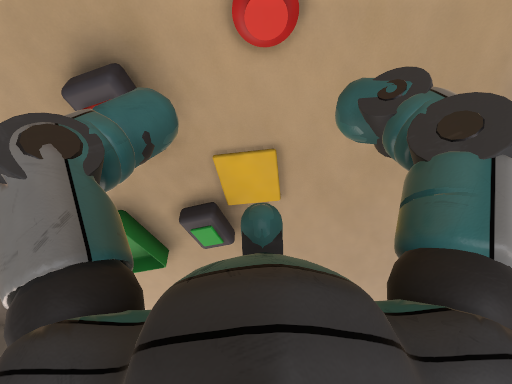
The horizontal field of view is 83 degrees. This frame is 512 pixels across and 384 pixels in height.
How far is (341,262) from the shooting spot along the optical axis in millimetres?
598

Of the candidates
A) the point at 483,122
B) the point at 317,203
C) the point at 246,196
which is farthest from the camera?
the point at 317,203

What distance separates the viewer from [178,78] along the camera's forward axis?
0.284 m

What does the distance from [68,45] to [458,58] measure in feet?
1.183

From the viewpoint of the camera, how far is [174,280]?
2.123 feet

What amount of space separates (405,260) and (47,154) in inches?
3.25

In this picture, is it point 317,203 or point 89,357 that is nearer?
point 89,357

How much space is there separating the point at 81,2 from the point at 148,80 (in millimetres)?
76

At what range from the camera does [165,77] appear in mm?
282

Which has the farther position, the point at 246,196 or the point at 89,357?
the point at 246,196

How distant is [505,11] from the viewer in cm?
24.5

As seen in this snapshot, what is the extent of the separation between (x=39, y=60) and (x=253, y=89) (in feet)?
0.658

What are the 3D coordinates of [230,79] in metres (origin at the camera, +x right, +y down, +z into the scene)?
(-0.025, -0.111, 0.286)

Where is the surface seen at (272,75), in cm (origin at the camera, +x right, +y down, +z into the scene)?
(1.6, -11.4, 28.3)

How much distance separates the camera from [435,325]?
1.85 inches

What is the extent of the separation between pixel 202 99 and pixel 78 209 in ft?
0.855

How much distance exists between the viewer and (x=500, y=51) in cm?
27.0

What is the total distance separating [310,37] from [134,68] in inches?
6.55

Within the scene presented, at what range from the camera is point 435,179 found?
0.064 meters

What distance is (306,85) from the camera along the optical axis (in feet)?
0.959

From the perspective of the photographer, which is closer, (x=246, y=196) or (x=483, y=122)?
(x=483, y=122)

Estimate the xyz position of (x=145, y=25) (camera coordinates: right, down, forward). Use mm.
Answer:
(-94, -142, 247)

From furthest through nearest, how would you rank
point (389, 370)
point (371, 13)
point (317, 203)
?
point (317, 203)
point (371, 13)
point (389, 370)
